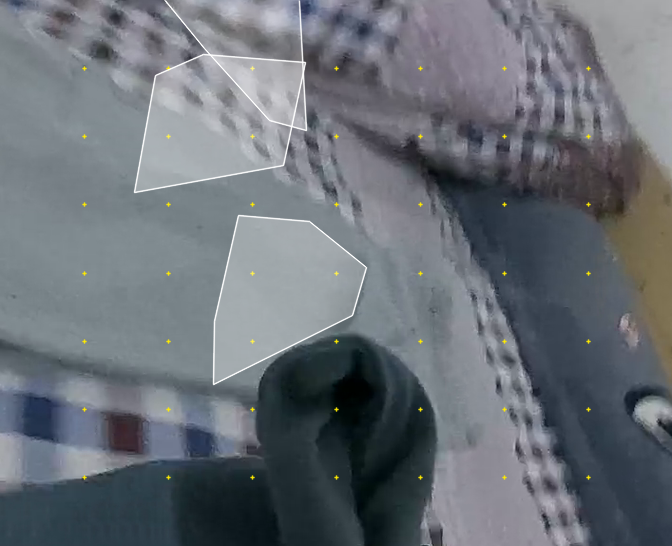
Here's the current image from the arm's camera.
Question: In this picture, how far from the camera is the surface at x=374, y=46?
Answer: 27.7 inches.

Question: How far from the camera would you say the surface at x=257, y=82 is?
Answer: 25.9 inches.

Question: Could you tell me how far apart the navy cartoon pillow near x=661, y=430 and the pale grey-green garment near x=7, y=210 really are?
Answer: 32.3 inches.

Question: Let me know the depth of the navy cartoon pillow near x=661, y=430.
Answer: 28.6 inches.

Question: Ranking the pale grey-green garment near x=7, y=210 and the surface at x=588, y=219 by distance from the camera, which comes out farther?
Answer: The surface at x=588, y=219.

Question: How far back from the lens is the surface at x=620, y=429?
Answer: 28.6 inches.

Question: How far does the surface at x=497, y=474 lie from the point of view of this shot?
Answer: 23.7 inches.

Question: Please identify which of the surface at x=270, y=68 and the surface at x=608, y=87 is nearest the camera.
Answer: The surface at x=270, y=68.

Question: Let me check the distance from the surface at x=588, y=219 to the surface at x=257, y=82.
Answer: 28.0 inches.

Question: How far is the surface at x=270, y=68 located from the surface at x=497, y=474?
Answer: 21.4 inches.

